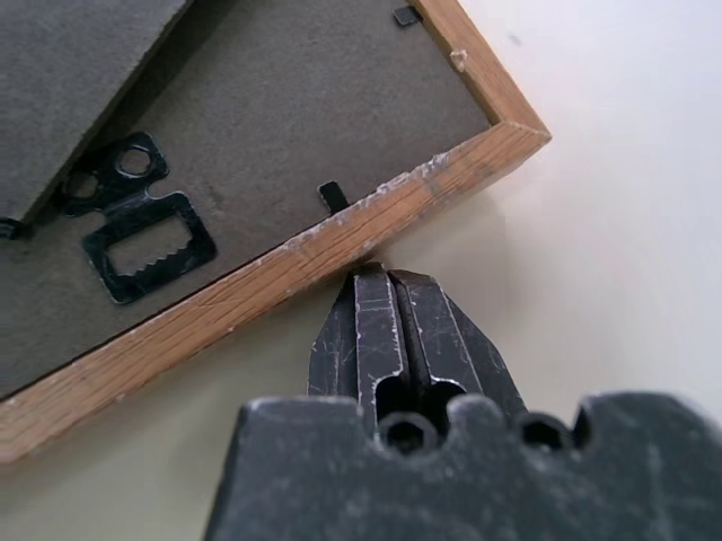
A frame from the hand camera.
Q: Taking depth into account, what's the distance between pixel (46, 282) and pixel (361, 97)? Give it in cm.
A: The distance is about 7.8 centimeters.
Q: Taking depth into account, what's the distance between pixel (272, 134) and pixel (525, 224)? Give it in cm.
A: The distance is about 7.2 centimeters.
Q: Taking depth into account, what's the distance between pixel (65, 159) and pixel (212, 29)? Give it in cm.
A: The distance is about 4.5 centimeters.
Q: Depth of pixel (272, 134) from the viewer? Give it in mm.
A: It's about 100 millimeters away.
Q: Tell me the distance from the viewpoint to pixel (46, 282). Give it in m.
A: 0.086 meters.
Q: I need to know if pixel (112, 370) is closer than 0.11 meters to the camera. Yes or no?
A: yes
